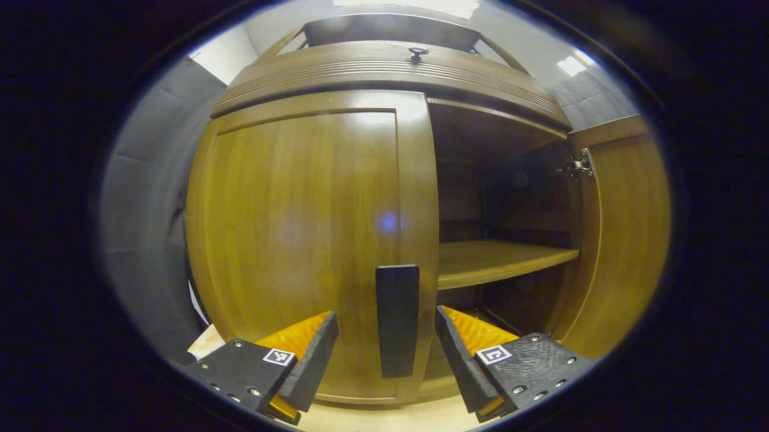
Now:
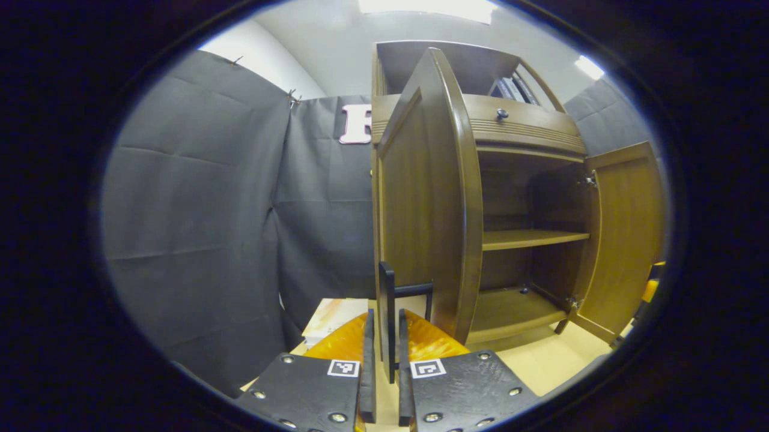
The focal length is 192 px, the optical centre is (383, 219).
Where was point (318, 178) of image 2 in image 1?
hidden
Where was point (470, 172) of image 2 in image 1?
moved
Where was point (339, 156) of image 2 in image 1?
hidden
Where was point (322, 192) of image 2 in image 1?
hidden
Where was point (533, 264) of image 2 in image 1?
[485, 284]
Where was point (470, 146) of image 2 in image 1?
moved
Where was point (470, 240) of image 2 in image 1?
moved
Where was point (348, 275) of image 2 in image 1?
hidden
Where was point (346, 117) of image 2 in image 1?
hidden
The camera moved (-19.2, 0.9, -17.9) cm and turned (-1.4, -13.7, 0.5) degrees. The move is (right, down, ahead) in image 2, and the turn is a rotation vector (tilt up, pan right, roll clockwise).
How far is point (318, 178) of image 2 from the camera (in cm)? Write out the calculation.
Same point in image 1: hidden, so can't triangulate
Depth ≈ 94.3 cm
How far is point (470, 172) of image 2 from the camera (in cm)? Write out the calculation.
Same point in image 1: it moved, so can't triangulate
Depth ≈ 10.5 cm
